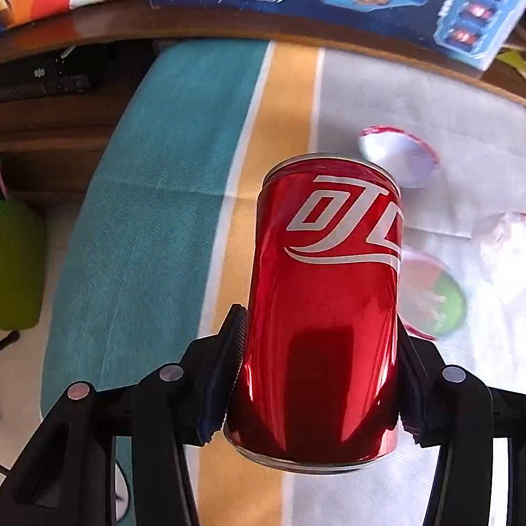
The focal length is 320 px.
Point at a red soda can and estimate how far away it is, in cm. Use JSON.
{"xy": [327, 307], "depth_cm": 8.3}
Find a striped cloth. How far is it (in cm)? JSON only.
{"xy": [152, 218], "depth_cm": 18.6}
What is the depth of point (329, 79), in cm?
28.3
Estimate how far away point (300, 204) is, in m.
0.10
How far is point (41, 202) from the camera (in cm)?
51.9
